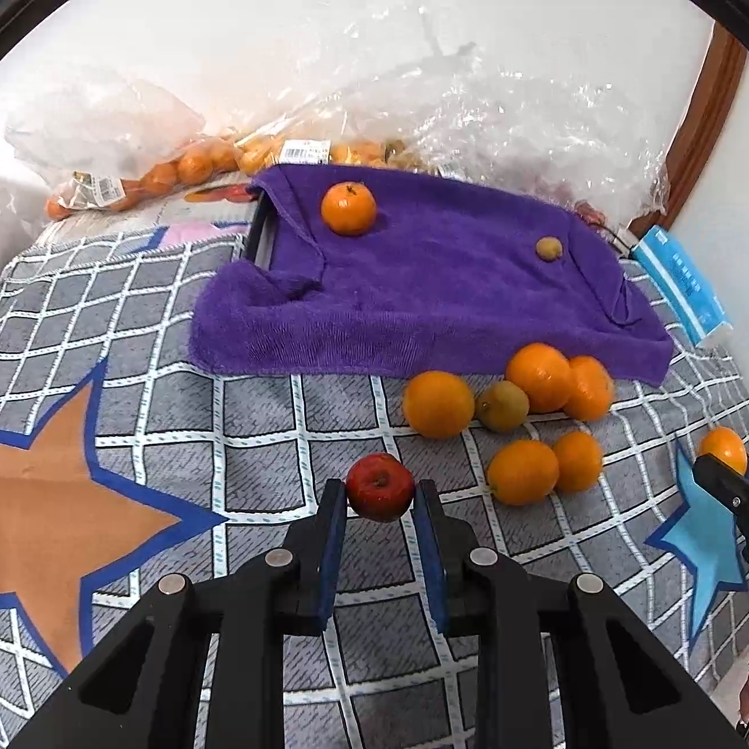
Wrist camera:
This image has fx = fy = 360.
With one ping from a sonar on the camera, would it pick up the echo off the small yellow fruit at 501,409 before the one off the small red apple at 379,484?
no

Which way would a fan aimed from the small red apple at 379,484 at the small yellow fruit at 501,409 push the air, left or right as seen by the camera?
right

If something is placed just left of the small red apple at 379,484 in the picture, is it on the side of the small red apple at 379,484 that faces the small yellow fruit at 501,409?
no

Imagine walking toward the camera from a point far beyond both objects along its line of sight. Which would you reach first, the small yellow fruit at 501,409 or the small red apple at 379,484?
the small yellow fruit

